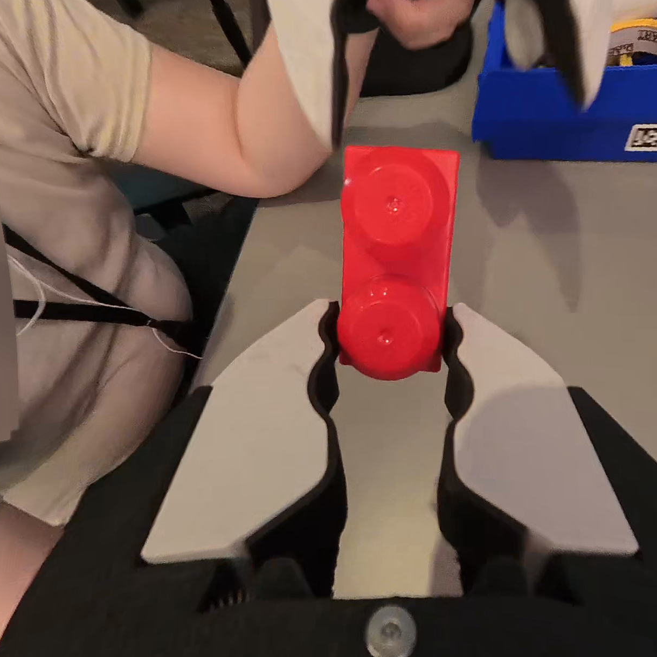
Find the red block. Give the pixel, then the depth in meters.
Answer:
(396,256), 0.108 meters

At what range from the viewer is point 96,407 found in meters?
0.461

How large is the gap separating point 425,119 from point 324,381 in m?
0.431

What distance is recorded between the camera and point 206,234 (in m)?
0.596

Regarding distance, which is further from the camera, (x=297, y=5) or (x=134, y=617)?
(x=297, y=5)

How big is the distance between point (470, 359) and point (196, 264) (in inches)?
21.18

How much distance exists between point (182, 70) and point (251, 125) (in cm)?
7.2

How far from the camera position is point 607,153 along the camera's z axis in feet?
1.154

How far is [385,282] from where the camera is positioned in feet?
0.358

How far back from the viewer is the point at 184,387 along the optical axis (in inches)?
21.50

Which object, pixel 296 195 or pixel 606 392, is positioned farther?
pixel 296 195

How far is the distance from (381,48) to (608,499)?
540 millimetres

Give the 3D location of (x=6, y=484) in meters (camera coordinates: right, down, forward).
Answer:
(-0.276, 0.138, 0.434)

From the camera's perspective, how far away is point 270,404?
9.2 cm

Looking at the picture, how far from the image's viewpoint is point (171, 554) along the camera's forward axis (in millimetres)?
67

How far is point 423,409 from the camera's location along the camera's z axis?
33.0 cm

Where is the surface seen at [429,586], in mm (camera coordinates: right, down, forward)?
(69, 173, 282)

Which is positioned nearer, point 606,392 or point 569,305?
point 606,392
